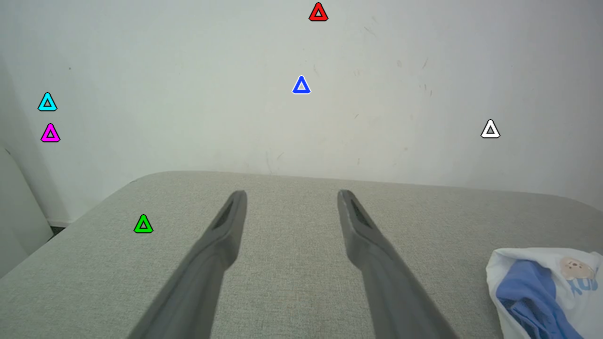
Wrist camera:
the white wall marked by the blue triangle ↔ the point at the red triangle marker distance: 0.166 m.
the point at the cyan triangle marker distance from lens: 0.629 m.
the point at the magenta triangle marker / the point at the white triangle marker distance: 1.278 m.
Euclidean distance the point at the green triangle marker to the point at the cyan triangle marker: 0.617 m.
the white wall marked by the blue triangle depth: 0.588 m.
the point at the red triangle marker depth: 0.518 m.
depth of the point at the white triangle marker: 0.617 m.
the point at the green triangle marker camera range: 0.351 m.
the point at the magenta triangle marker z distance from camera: 0.670 m.
